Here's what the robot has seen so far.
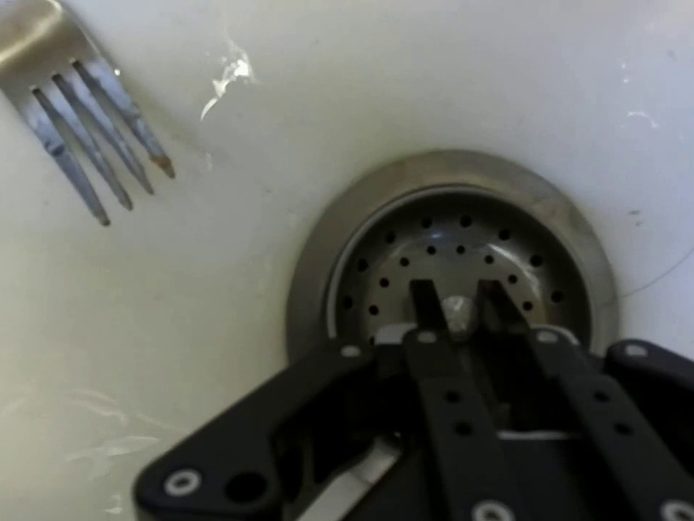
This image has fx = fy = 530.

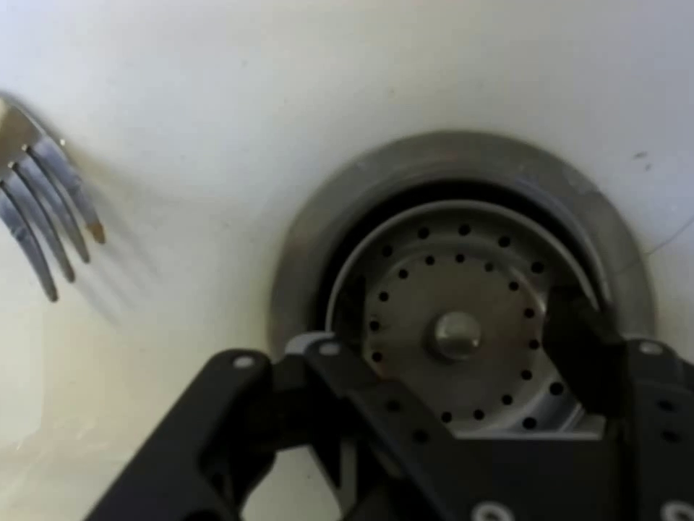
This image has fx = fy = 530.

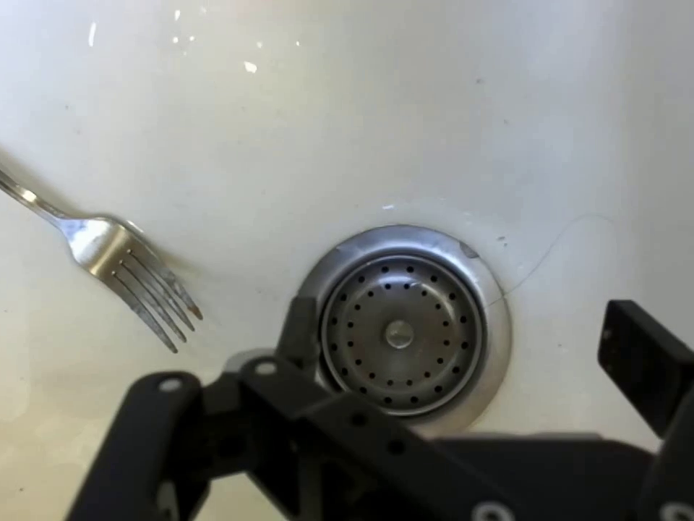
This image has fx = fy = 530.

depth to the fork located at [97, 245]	24.5 centimeters.
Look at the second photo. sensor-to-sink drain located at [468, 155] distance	15.3 centimeters.
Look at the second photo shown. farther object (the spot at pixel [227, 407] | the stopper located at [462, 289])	The stopper located at [462, 289].
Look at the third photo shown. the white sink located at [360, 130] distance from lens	25.0 centimeters.
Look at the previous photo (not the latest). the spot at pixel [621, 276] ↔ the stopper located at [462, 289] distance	4.5 centimeters.
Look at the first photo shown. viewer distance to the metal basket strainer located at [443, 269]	17.1 centimeters.
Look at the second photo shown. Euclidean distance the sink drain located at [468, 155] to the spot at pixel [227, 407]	9.8 centimeters.
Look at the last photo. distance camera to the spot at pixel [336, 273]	25.7 centimeters.
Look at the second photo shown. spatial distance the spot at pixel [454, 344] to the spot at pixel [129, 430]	9.8 centimeters.
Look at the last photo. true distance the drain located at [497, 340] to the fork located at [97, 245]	19.6 centimeters.
